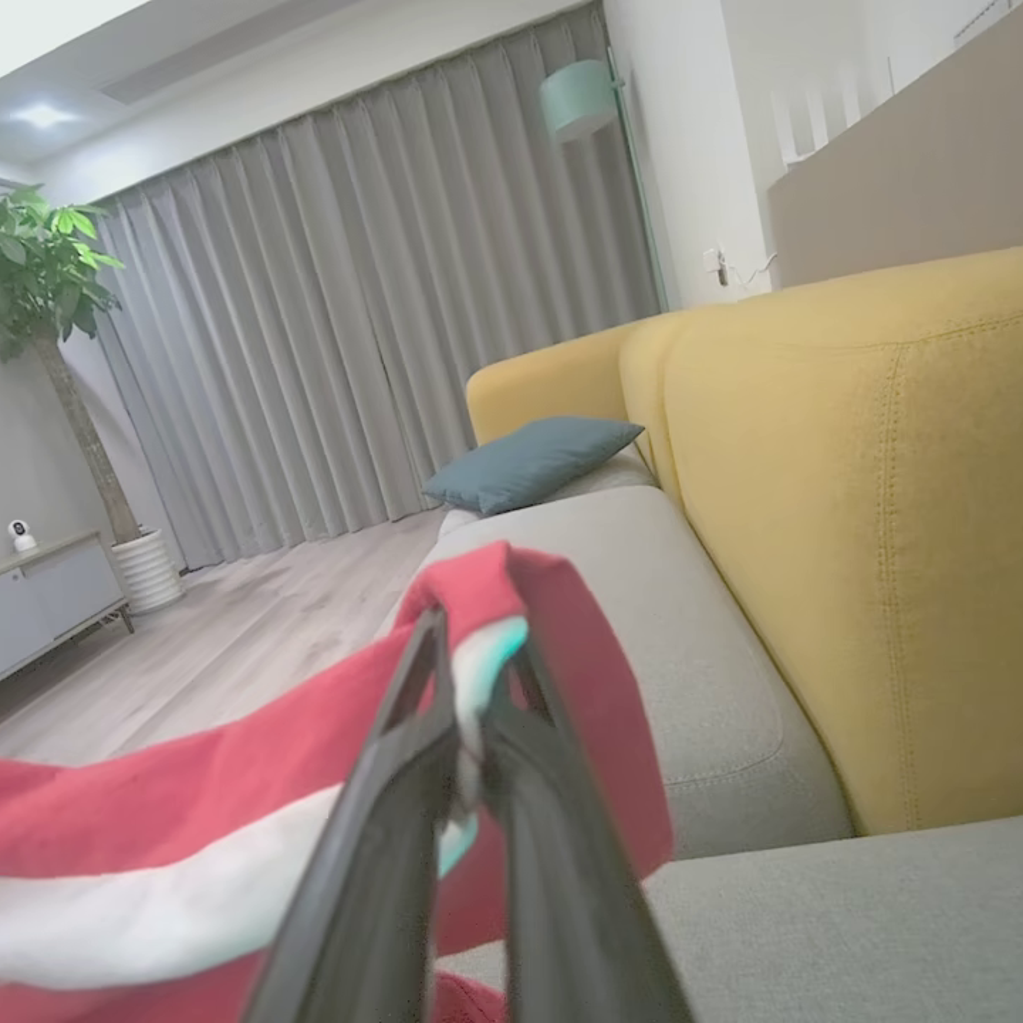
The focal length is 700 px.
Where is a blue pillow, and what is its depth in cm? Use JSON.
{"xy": [561, 445], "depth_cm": 174.7}
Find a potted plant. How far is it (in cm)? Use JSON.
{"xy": [13, 279], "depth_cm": 293.7}
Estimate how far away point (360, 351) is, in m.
3.67
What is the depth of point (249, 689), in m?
2.04
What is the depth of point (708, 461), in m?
1.03
